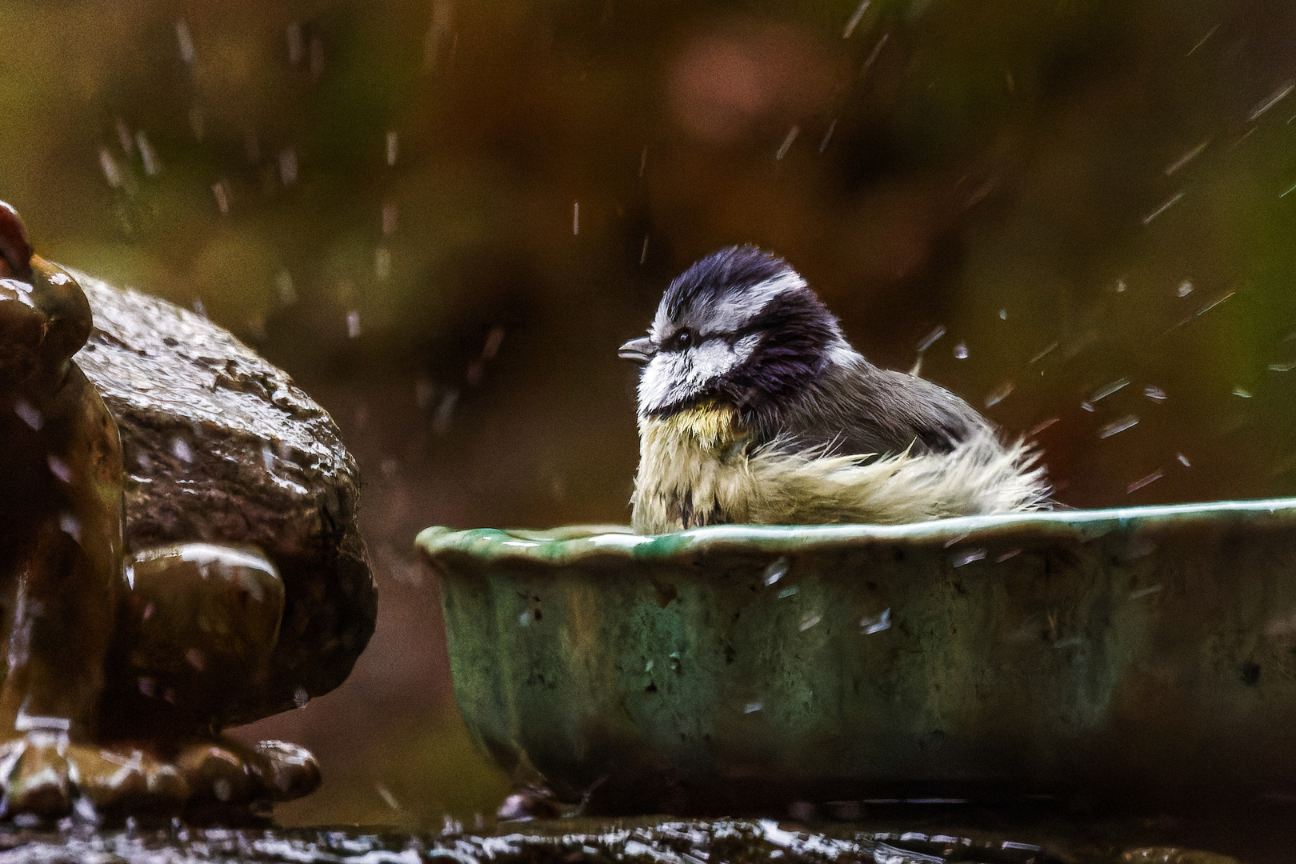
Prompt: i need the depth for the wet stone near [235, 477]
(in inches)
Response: 12.9 inches

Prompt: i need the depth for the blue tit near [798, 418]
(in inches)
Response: 14.9 inches

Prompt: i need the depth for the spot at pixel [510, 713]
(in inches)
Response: 12.9 inches

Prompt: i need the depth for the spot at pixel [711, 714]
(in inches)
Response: 12.1 inches

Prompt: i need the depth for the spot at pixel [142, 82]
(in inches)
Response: 21.2 inches

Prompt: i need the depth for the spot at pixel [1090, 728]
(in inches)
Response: 11.8 inches

